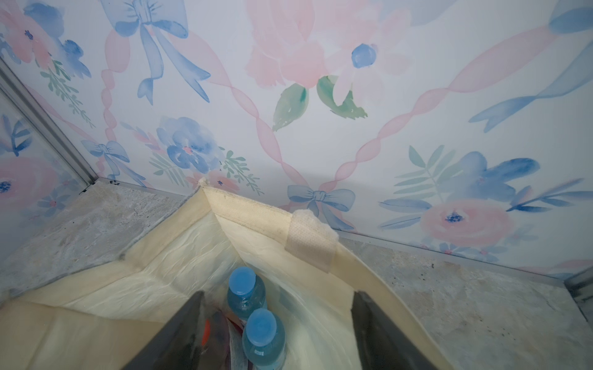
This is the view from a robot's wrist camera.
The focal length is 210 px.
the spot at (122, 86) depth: 40 cm
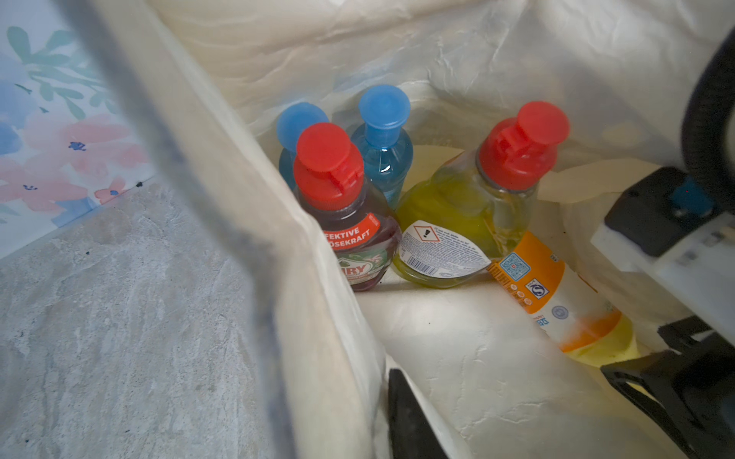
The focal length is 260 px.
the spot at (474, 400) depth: 25 cm
